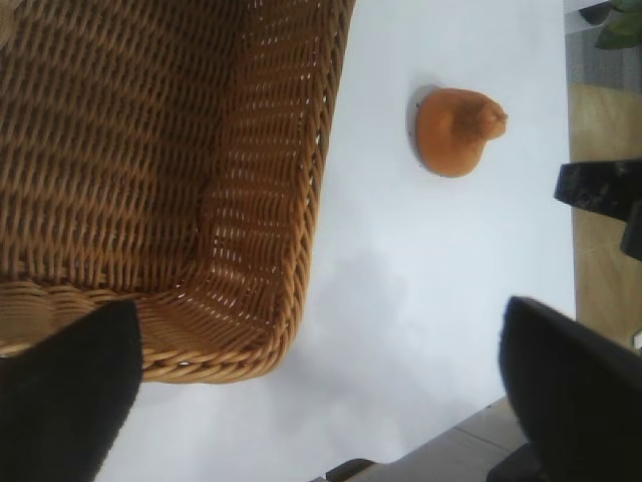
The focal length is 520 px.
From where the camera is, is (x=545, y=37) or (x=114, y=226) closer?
(x=114, y=226)

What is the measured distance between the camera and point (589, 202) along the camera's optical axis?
287 millimetres

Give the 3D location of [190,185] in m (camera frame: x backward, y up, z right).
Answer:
(-0.313, 0.025, -0.083)

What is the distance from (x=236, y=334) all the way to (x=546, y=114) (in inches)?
20.59

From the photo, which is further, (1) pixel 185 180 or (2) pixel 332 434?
(2) pixel 332 434

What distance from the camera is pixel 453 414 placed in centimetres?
52.7

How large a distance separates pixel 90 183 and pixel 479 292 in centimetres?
41.1

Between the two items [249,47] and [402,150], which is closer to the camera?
[249,47]

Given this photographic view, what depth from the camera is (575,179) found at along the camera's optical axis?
286 millimetres

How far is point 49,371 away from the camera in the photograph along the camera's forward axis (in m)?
0.09

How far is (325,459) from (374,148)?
257mm

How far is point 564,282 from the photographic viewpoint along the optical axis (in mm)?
681

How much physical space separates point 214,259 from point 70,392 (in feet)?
0.72

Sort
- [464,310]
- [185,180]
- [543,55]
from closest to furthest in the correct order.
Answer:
[185,180] < [464,310] < [543,55]

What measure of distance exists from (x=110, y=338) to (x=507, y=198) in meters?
0.54

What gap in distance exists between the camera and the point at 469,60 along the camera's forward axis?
529 mm

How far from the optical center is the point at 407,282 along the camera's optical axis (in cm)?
47.7

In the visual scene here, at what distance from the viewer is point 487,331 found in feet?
1.85

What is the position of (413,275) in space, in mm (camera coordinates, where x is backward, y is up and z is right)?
(-482, -45, 81)

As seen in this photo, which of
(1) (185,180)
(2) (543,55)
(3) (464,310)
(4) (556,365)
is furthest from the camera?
(2) (543,55)

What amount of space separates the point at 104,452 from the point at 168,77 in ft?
0.80

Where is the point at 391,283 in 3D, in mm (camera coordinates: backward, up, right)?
(-462, -50, 58)

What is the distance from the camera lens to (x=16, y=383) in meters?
0.08
